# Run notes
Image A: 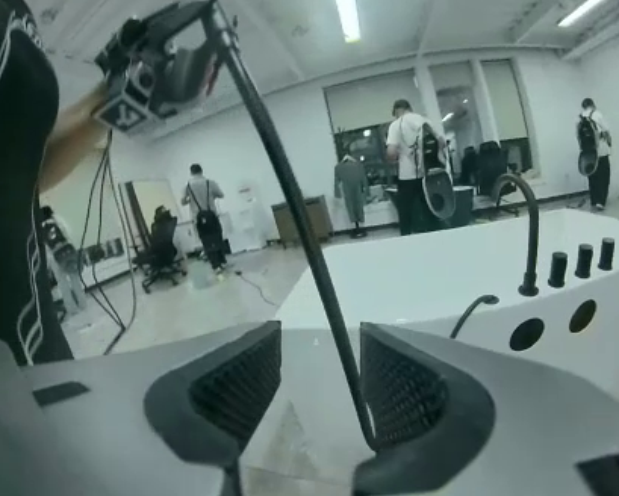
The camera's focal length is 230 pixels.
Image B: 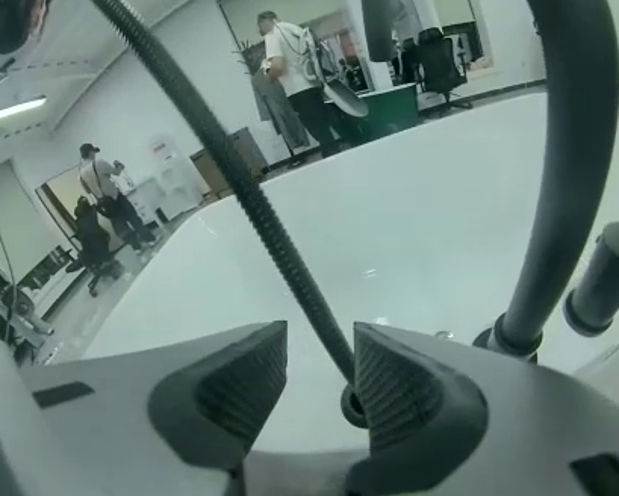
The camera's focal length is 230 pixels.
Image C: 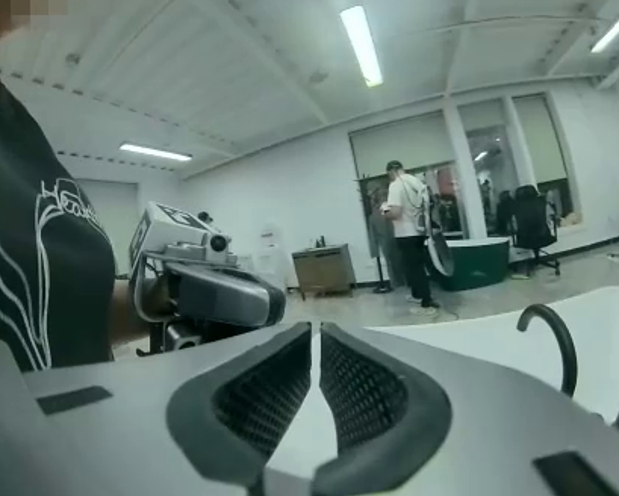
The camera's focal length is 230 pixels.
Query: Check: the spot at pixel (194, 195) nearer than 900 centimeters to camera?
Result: yes
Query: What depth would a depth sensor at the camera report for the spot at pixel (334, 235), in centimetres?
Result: 355 centimeters, roughly.
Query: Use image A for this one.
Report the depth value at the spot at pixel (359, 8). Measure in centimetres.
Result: The spot at pixel (359, 8) sits about 160 centimeters away.
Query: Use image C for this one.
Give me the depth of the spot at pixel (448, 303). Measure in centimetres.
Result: Close to 226 centimeters.
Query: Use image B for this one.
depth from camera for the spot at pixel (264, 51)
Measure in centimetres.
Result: The depth is 226 centimeters.
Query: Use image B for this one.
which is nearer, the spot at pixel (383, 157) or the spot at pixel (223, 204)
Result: The spot at pixel (383, 157), it seems.
